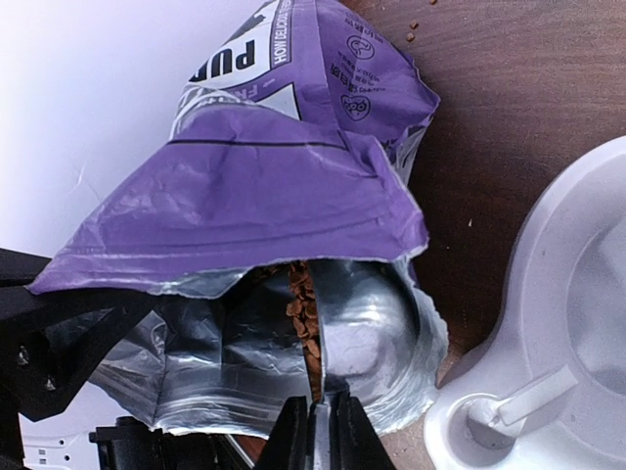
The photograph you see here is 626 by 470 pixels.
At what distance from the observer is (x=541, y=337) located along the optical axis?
119 mm

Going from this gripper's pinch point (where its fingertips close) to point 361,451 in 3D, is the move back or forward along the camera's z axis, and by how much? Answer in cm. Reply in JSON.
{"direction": "back", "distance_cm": 3.3}

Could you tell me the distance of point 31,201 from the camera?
1.147ft

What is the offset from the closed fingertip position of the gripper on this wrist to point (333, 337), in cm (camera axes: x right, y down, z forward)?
(0.3, -2.5, -0.1)

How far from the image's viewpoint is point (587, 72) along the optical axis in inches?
5.68

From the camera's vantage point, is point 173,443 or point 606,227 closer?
point 606,227

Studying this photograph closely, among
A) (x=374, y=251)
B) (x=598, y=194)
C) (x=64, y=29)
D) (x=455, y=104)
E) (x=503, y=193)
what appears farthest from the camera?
(x=64, y=29)

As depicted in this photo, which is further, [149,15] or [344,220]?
[149,15]

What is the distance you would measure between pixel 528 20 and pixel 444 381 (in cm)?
25.3

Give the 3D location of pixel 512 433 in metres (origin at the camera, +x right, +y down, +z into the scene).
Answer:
(0.093, 0.095, 0.119)

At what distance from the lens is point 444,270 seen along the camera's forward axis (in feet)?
0.666

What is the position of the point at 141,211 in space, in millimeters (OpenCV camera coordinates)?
(-49, -6, 84)

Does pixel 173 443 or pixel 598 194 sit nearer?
pixel 598 194

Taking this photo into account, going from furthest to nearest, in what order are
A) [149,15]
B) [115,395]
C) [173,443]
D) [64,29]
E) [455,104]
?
[149,15], [64,29], [173,443], [455,104], [115,395]

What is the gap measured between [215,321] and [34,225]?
0.388m

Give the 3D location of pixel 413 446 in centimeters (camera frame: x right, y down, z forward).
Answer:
(6.4, 14.2, 18.4)

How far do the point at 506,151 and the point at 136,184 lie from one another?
20.2 centimetres

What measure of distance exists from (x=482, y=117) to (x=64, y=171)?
509 millimetres

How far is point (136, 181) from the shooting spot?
0.275 feet

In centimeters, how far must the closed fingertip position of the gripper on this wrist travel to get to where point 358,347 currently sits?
2.4

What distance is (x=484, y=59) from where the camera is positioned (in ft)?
0.670

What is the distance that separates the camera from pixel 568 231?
12.3cm

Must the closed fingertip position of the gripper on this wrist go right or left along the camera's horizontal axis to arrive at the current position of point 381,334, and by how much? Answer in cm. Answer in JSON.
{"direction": "right", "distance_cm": 1.7}

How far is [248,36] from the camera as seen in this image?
0.172 m

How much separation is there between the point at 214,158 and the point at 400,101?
139 mm

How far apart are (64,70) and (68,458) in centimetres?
49.7

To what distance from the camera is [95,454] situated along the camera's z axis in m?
0.236
